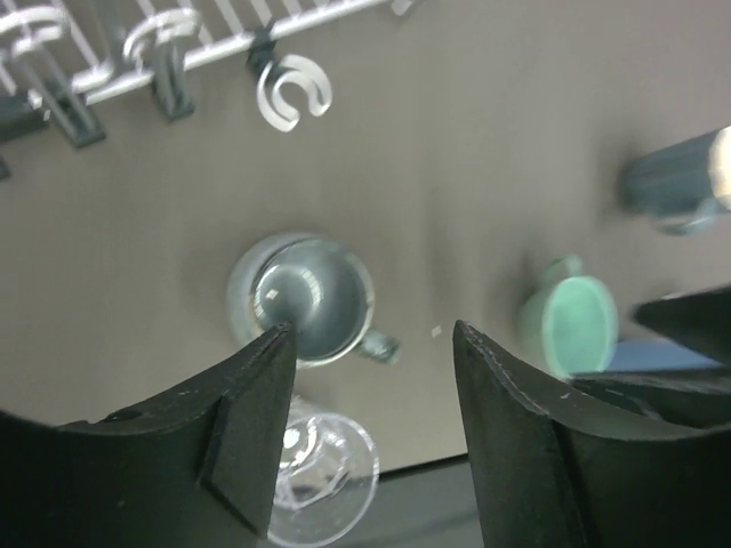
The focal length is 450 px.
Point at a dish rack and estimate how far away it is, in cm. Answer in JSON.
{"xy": [57, 74], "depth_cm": 20.8}
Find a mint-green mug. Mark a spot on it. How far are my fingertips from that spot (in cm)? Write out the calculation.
Where the fingertips would meet: pixel (374, 332), depth ≈ 14.9 cm
Mint-green mug: pixel (567, 322), depth ≈ 45.0 cm
Ahead = object depth - fingertip depth = 45.0 - 14.9 = 30.1 cm
Right of the fingertips ≈ 19.7 cm
Down from the fingertips ≈ 2.9 cm
Total distance = √(ahead² + right² + down²) = √(30.1² + 19.7² + 2.9²) = 36.1 cm
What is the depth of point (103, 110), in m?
0.314
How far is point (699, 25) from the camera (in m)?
0.580
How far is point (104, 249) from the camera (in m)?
0.314
